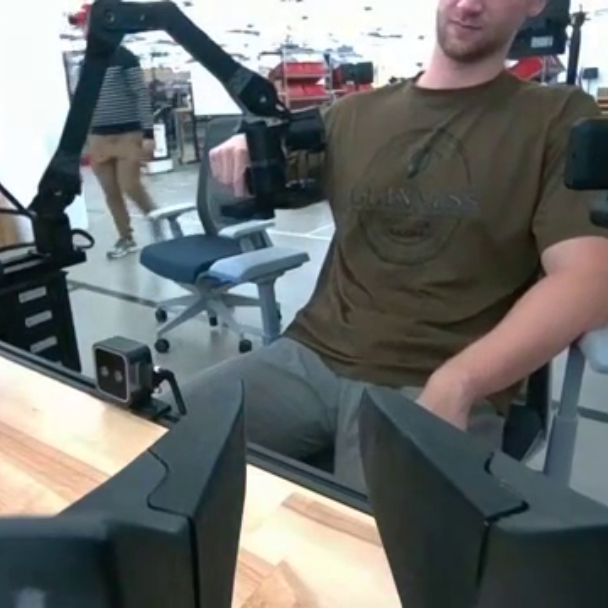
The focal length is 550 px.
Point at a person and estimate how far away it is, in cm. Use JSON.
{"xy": [450, 237], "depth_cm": 64.9}
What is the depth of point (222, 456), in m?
0.075
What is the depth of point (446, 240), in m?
0.652
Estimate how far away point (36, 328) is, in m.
0.864
